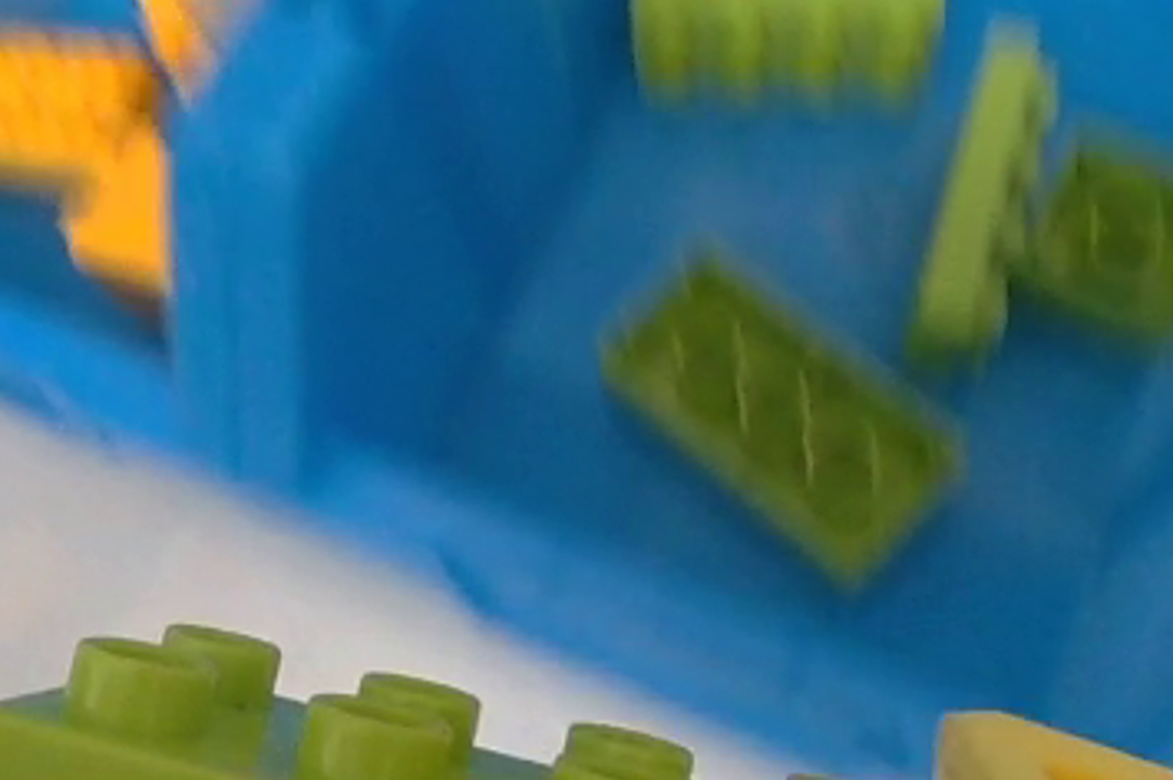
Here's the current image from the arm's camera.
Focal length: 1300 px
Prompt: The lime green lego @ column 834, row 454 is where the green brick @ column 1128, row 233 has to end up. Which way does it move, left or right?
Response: Left

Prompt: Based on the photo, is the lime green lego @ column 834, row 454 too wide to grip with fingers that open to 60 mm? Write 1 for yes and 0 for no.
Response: 0

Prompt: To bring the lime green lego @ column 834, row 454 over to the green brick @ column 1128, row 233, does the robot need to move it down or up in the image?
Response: Up

